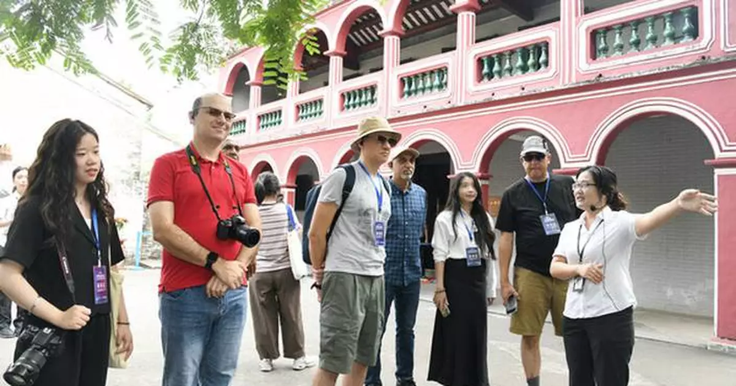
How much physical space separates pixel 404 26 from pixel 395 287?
29.8ft

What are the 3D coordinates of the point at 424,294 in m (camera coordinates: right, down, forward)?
(1.03, 1.83, 9.37)

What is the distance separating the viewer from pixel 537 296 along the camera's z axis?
11.6 ft

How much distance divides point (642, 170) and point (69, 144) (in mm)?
8421

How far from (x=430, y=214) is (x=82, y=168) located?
10.3 m

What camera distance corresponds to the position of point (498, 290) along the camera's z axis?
375 inches

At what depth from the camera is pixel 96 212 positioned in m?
2.25

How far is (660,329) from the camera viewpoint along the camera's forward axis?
682cm

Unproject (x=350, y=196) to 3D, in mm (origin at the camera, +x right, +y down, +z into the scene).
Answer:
(-99, 17, 2930)

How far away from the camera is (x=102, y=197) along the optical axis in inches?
90.3

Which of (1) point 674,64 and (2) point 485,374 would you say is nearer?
(2) point 485,374

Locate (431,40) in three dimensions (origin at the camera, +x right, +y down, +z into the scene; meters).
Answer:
(1.42, -3.40, 11.59)

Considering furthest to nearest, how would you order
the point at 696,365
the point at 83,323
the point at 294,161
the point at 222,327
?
1. the point at 294,161
2. the point at 696,365
3. the point at 222,327
4. the point at 83,323

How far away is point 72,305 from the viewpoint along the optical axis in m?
2.01

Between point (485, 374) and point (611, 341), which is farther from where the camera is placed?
point (485, 374)

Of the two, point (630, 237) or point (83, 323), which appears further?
point (630, 237)

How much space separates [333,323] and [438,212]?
932cm

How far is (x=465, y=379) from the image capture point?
3.57m

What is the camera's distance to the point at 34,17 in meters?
1.65

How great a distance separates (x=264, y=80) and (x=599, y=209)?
1912mm

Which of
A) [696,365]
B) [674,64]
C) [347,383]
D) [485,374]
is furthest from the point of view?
[674,64]

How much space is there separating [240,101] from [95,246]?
46.3 ft

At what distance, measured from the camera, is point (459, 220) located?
387cm
